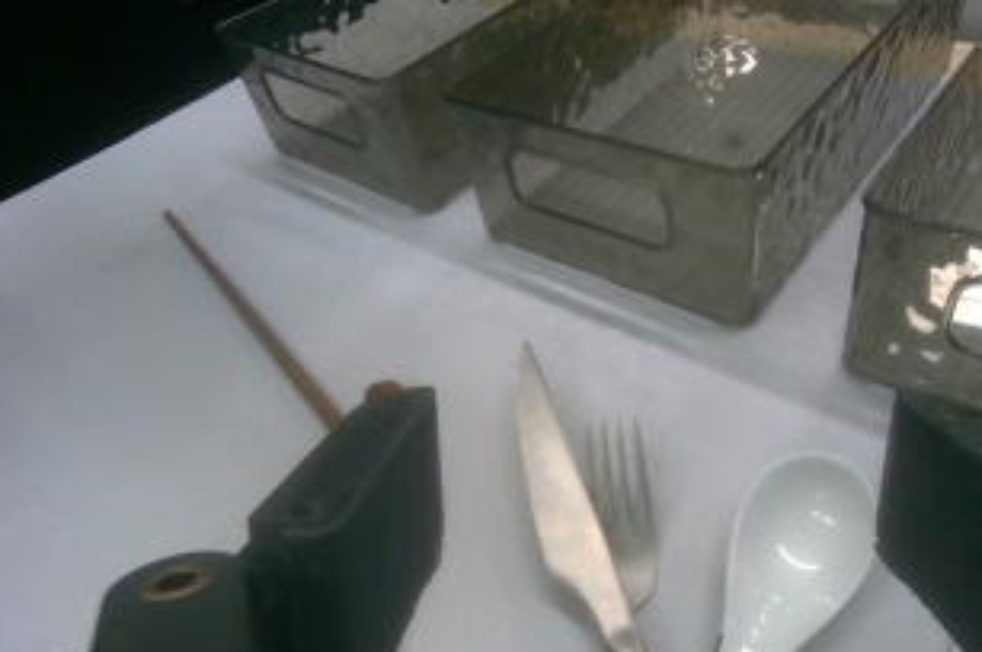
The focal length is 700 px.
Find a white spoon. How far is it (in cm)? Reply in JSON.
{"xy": [804, 538], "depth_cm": 21.3}
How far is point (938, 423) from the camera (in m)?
0.085
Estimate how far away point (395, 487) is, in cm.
8.0
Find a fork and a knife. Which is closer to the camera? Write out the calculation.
Fork: at (618, 481), depth ~ 25.2 cm
Knife: at (577, 554), depth ~ 21.8 cm
Depths: 21.8 < 25.2
Answer: knife
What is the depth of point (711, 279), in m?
0.278
